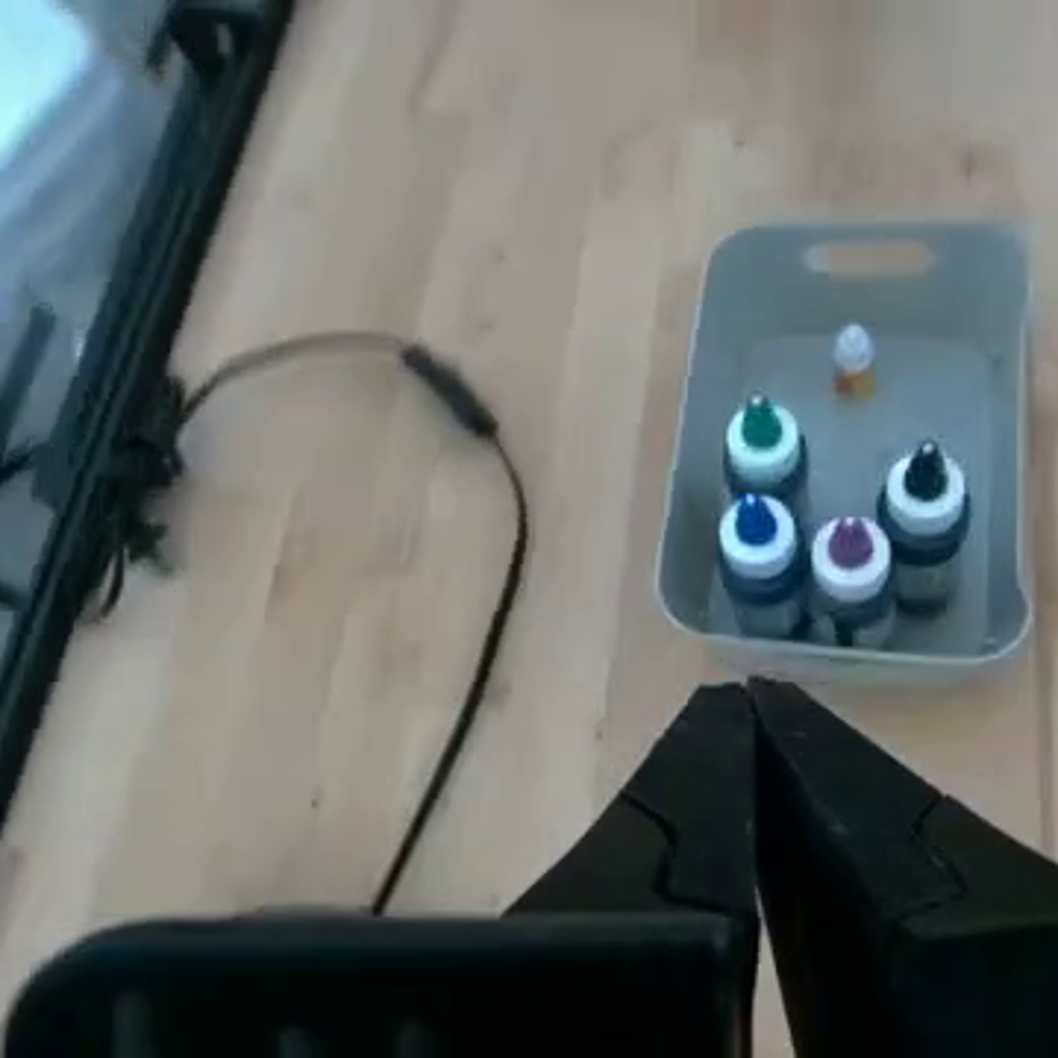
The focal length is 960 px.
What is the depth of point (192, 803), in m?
0.451
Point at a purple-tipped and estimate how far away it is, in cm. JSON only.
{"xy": [853, 548], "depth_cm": 32.9}
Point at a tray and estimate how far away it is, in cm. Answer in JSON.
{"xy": [924, 280], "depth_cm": 42.8}
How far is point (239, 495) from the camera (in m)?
0.515
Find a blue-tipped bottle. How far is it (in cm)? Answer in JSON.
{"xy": [762, 548], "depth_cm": 33.9}
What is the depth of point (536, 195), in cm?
55.9
